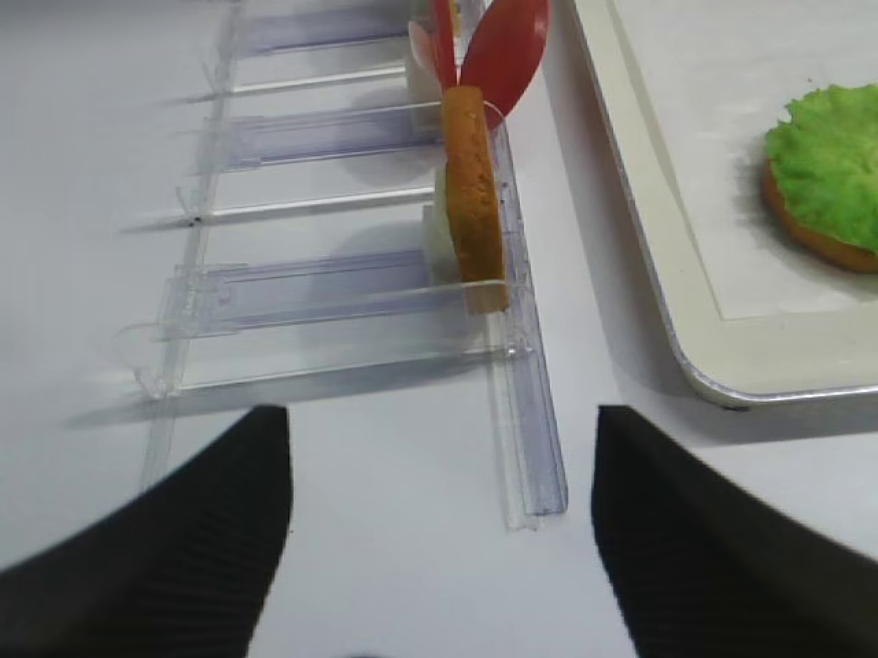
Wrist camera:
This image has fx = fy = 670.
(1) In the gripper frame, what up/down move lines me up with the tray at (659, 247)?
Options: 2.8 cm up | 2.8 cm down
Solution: 2.8 cm down
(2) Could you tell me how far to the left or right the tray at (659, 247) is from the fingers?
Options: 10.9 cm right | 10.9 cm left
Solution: 10.9 cm right
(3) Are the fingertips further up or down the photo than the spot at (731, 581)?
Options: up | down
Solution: up
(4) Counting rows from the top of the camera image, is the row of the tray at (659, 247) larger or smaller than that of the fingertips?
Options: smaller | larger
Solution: smaller
